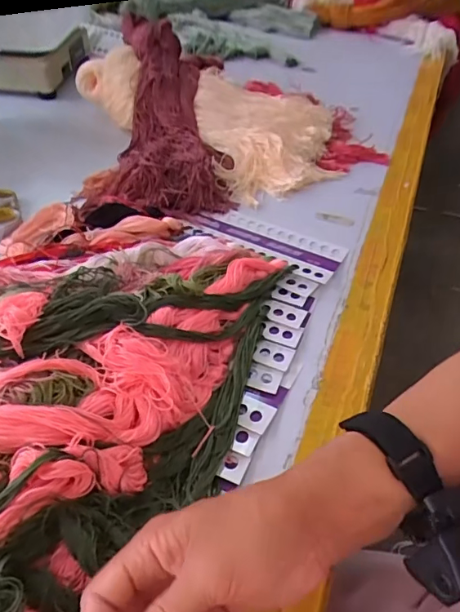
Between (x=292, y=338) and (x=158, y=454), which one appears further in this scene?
(x=292, y=338)

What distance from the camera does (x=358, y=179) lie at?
700 mm

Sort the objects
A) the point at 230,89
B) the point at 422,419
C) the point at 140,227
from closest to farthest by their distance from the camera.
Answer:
the point at 422,419 < the point at 140,227 < the point at 230,89

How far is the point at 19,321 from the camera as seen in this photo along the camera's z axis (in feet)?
1.154

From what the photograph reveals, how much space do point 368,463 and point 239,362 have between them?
156 mm

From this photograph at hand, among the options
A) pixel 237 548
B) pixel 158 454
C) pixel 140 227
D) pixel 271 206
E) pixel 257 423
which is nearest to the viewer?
pixel 237 548

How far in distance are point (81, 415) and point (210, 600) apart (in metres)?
0.147

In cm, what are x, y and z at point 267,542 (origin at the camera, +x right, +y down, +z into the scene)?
(1.9, 11.9, 24.5)

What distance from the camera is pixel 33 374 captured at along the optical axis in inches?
13.14

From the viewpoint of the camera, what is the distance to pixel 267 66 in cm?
122.3

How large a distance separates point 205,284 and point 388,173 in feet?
1.283

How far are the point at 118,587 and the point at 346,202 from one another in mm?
570

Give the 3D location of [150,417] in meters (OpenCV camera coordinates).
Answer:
(-0.058, 0.081, 0.352)

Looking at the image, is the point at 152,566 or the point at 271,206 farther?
the point at 271,206

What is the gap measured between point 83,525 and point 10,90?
81.2cm

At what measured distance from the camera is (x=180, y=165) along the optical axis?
62.2cm

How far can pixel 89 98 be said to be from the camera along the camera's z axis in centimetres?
79.4

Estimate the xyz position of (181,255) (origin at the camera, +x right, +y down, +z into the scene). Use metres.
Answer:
(-0.051, -0.053, 0.512)

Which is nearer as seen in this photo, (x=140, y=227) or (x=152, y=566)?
(x=152, y=566)

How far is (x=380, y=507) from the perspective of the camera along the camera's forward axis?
27.6 cm

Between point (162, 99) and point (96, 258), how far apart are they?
14.58 inches

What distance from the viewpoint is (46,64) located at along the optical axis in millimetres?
848

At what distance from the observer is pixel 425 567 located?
256mm
